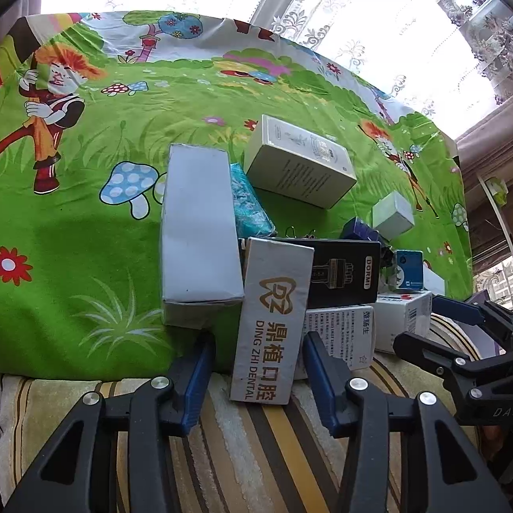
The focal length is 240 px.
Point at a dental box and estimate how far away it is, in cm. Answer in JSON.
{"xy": [274, 316], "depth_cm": 10.7}
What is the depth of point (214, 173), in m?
0.12
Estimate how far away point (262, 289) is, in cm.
10.5
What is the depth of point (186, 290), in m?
0.09
